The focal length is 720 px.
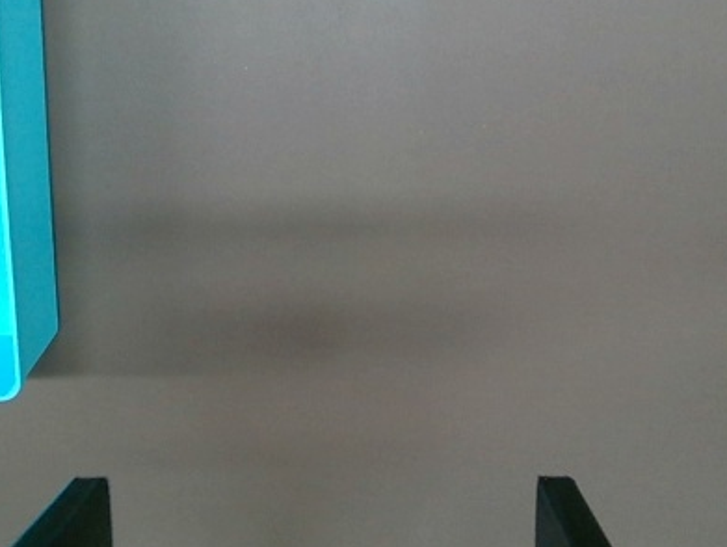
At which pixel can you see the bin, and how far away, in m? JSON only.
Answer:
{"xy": [32, 166], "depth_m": 0.543}

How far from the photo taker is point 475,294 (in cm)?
62.8

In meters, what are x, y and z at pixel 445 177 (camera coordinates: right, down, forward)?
(0.068, -0.080, 0.597)

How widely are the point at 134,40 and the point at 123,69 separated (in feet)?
0.083

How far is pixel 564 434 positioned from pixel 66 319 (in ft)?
1.492

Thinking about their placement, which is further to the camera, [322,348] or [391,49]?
[322,348]

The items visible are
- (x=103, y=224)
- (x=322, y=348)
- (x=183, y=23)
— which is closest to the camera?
(x=183, y=23)

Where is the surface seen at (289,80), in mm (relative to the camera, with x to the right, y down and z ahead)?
(-60, -155, 570)

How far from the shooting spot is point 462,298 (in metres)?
0.629

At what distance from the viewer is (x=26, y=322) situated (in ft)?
1.776

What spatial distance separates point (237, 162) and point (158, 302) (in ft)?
0.456

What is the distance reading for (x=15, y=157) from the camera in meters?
0.506

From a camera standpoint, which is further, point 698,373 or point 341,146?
point 698,373

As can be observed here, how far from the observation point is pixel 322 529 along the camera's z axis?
2.266ft

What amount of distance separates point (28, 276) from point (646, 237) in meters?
0.502

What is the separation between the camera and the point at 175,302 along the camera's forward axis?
62.1 cm

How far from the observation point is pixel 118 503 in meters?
0.675

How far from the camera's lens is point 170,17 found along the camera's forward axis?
55.3 cm
